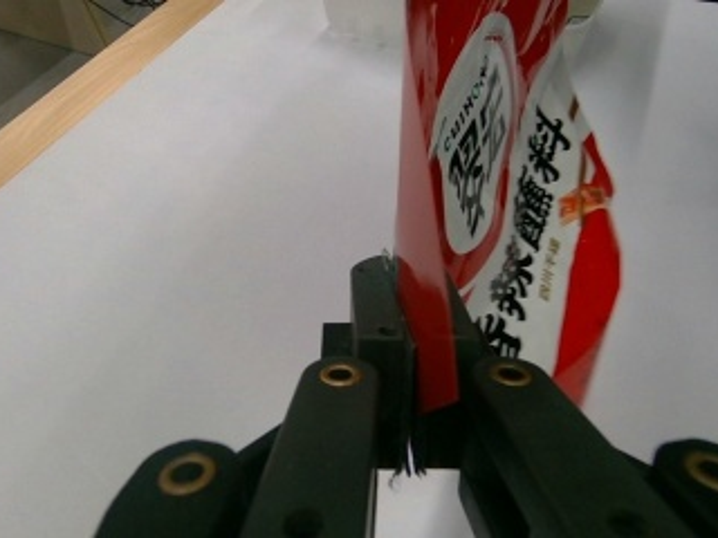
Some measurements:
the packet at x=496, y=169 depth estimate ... 13.9 cm
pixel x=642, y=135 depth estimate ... 34.3 cm
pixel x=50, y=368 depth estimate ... 26.1 cm
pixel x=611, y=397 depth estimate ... 24.1 cm
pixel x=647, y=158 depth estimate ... 33.0 cm
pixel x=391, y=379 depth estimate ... 8.1 cm
